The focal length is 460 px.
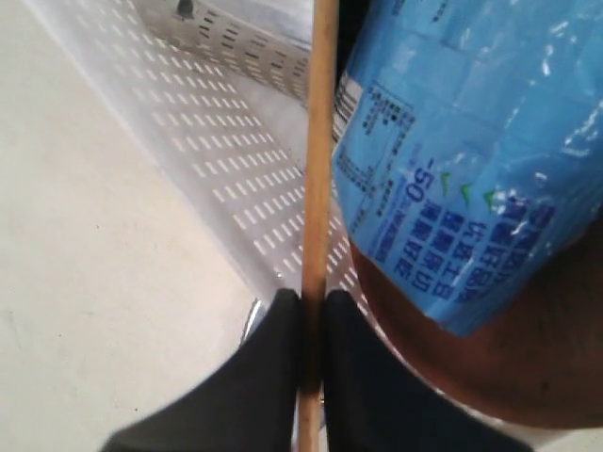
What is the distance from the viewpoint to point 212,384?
0.072 m

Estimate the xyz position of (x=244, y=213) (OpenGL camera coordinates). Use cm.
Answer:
(-1.8, -0.2, -14.9)

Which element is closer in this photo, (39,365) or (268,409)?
(268,409)

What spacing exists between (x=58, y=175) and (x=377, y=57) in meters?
0.207

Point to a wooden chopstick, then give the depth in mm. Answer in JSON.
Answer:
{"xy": [319, 169], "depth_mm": 100}

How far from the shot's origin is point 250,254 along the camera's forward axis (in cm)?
13.6

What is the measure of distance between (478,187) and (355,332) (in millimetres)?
41

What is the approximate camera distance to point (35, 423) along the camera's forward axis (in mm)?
294

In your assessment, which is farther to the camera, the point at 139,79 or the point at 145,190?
the point at 145,190

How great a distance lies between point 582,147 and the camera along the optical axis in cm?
9.3

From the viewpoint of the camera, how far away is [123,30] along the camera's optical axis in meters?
0.162

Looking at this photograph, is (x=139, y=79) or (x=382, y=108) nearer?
(x=382, y=108)

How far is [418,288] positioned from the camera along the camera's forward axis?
11.4cm

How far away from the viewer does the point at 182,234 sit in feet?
0.785

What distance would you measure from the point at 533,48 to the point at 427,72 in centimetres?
2.2

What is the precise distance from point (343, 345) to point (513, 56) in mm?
66

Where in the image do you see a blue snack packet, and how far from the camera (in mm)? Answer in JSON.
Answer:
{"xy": [471, 160], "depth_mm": 101}

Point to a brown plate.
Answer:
(509, 378)

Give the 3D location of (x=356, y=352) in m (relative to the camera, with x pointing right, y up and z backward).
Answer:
(0.010, -0.026, -0.085)

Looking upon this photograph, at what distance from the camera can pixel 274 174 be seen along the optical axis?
0.187m
